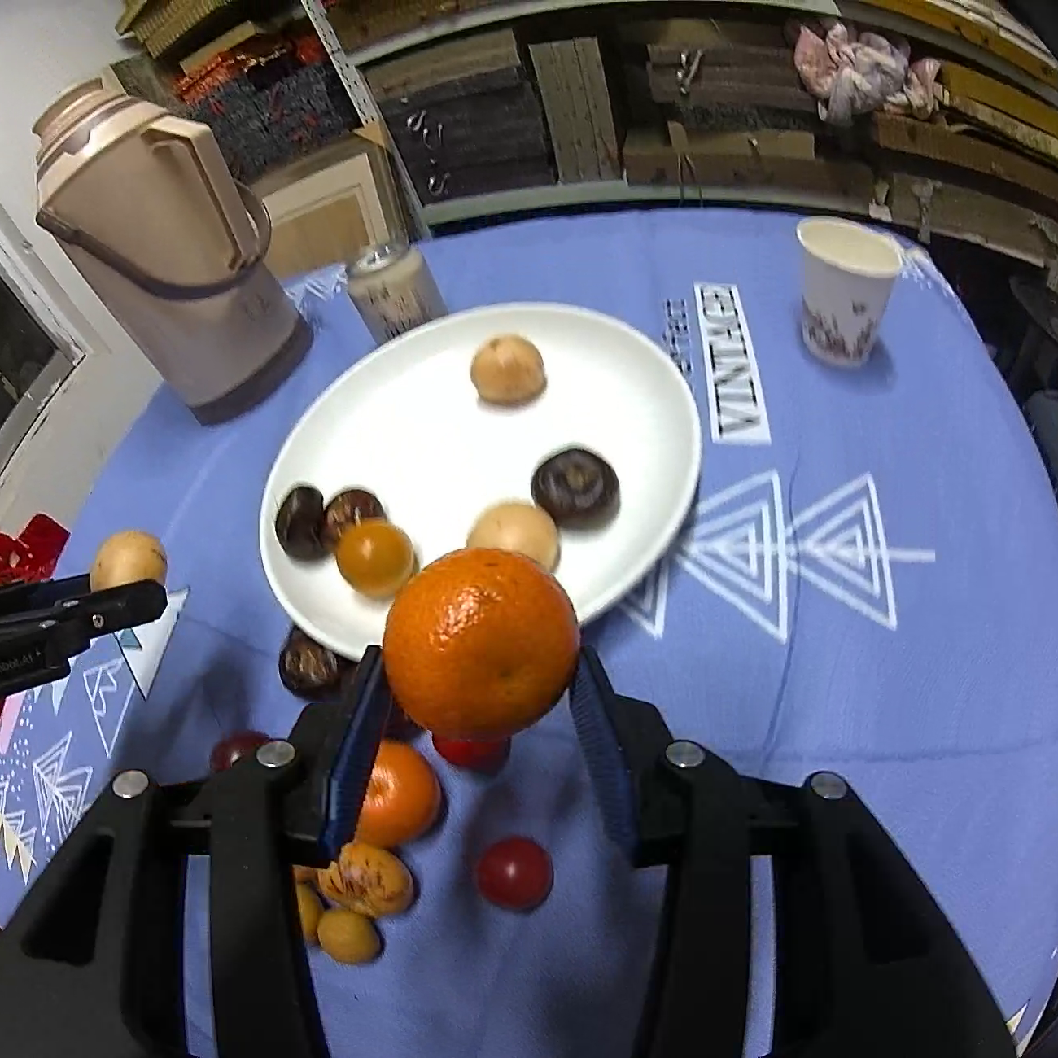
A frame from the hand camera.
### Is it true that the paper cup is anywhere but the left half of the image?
yes

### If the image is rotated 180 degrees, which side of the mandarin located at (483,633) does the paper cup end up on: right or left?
left

